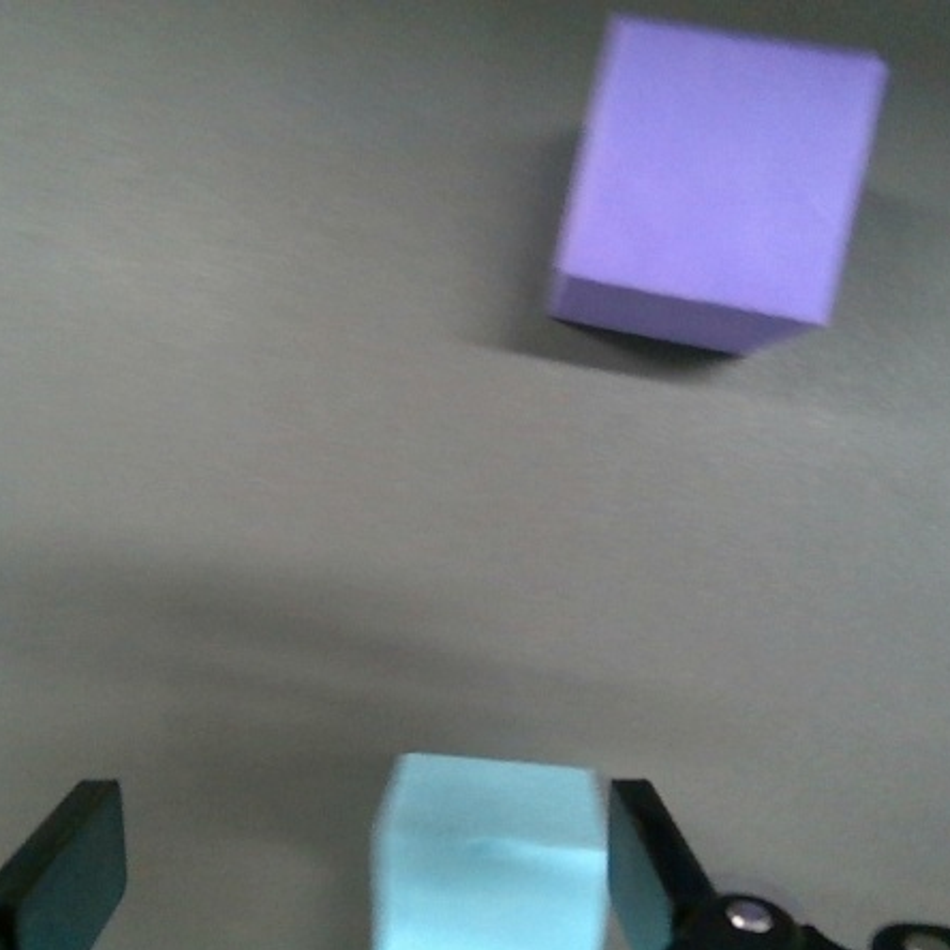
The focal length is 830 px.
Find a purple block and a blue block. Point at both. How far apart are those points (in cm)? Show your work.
Purple block: pixel (715, 180), depth ≈ 19.5 cm
Blue block: pixel (486, 893), depth ≈ 19.7 cm
Offset across the image ≈ 17.8 cm
Depth offset = 19.7 − 19.5 = 0.2 cm
Straight-line distance = √(offset across the image² + depth offset²) = √(17.8² + 0.2²) = 17.8 cm
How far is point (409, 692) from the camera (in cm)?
26.6
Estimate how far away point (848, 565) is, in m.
0.250
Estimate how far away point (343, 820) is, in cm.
27.0
